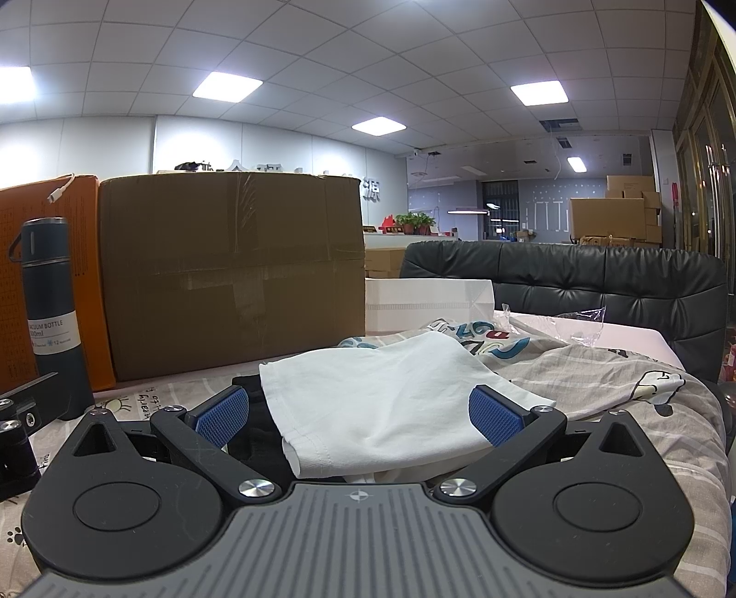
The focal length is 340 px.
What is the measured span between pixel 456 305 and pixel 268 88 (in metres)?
3.420

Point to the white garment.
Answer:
[382, 396]

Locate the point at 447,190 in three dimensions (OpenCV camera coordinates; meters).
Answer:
(1.472, -1.985, 5.557)

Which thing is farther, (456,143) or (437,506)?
(456,143)

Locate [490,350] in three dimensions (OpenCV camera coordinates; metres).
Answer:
(0.154, 0.053, 0.389)

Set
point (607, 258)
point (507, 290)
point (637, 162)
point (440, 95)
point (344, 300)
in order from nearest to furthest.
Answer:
point (344, 300) → point (607, 258) → point (507, 290) → point (440, 95) → point (637, 162)

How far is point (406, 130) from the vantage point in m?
4.441

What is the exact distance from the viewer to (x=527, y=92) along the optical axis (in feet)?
9.049

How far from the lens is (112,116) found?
263.5 cm

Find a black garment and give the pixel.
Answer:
(255, 414)

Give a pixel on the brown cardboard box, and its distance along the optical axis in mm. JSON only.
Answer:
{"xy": [230, 272], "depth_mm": 450}

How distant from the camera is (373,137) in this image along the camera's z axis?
15.509 ft

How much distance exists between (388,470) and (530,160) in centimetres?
599.8

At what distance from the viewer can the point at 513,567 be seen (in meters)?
0.035

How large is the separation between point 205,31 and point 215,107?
1.570 meters

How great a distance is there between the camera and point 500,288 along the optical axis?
5.349 ft

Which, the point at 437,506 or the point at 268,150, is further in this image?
the point at 268,150

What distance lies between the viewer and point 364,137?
185.94 inches

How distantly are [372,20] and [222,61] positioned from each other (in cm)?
136.2

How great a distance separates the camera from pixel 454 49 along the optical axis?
7.342 feet
